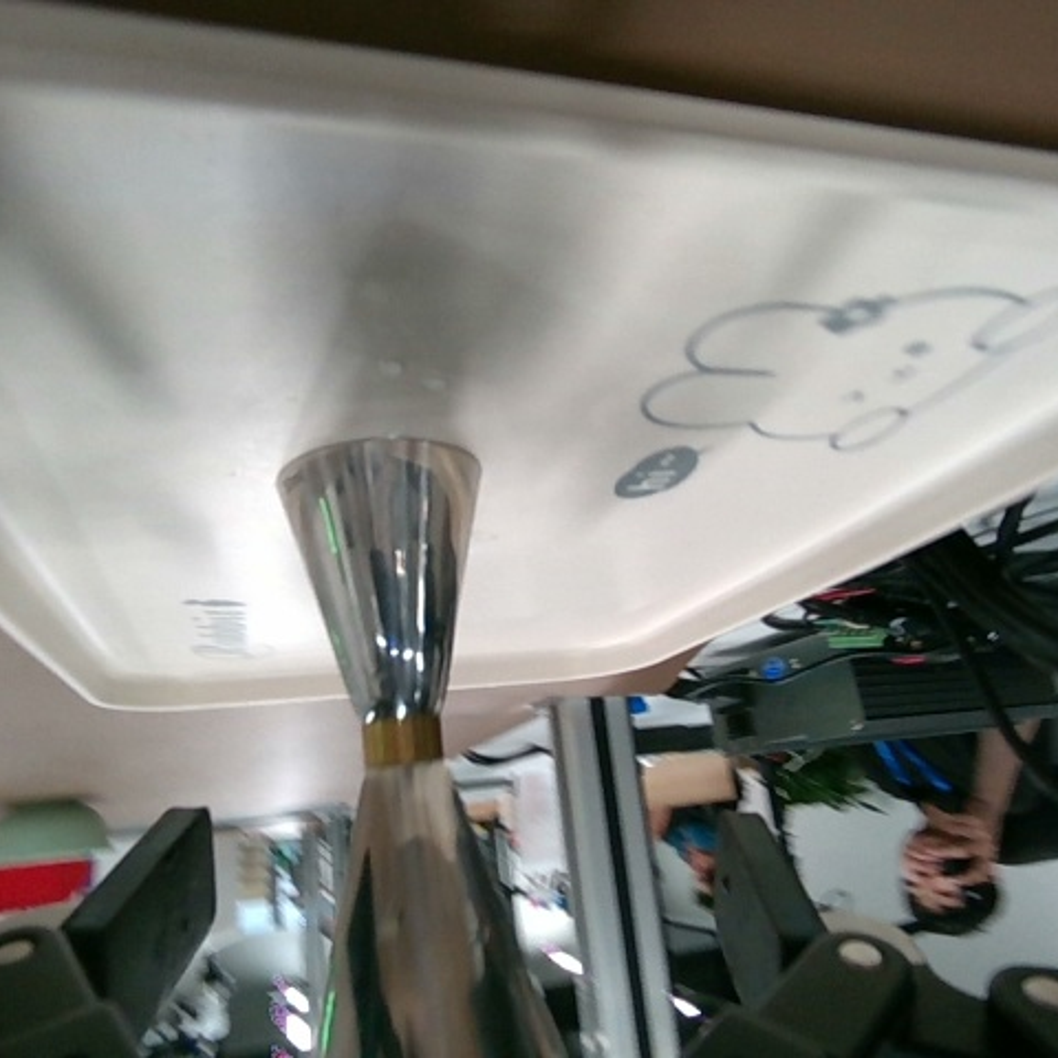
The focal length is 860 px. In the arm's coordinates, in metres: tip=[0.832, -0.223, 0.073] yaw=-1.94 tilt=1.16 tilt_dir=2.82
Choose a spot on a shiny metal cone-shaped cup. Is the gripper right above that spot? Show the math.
Shiny metal cone-shaped cup: at (430, 981)
Going straight down, the gripper lands at: (425, 501)
Error right in the image: about -0.005 m
Error up in the image: about 0.029 m, after correcting for the viewing angle (in raw pixels, the point is below the landing spot)
Image right, in the arm's axes = (cos(yaw), sin(yaw)) = (cos(-1.94), sin(-1.94)) = (-0.361, -0.933)
Image up, in the arm's axes = (-sin(yaw), cos(yaw)) = (0.933, -0.361)
Move = error right * image right + error up * image up = -0.005 * (-0.361, -0.933) + 0.029 * (0.933, -0.361) = (0.029, -0.006) m
New position = tip + move = (0.832, -0.223) + (0.029, -0.006) = (0.861, -0.229) m
Length of the move = sqrt(0.029^2 + (-0.006)^2) = 0.030 m
Lined up (within 0.02 m)? 0.030 >= 0.02, so no
